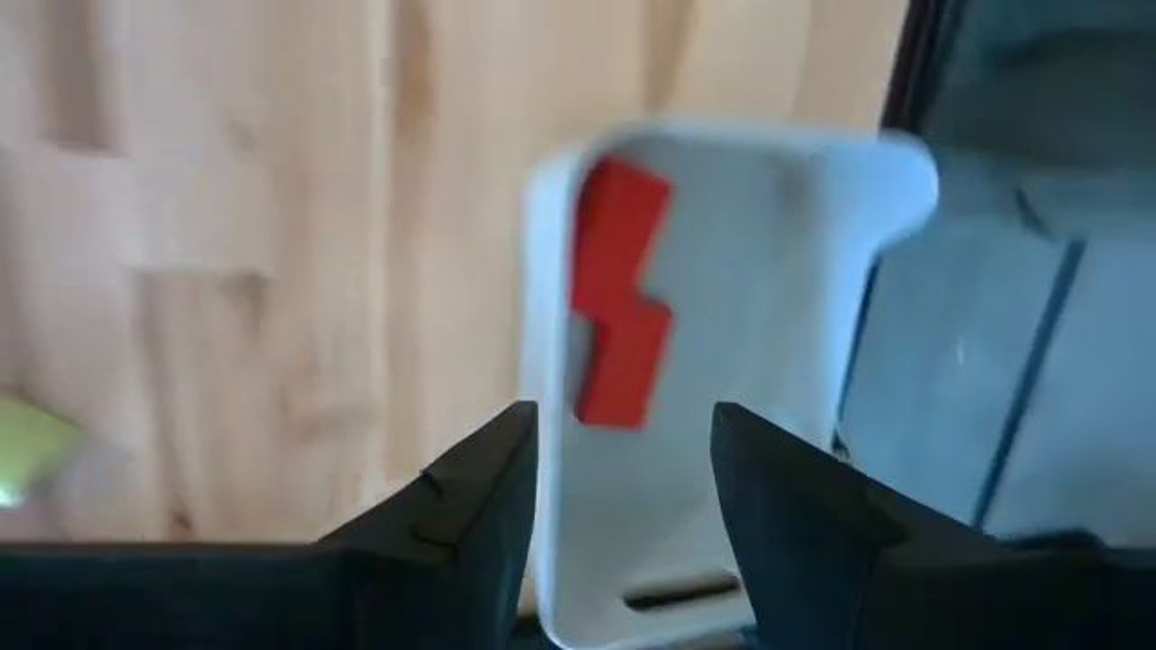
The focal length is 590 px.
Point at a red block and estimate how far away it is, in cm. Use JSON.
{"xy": [633, 336], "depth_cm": 26.0}
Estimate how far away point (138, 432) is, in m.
0.23
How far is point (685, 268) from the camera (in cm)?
27.6
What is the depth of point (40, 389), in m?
0.21
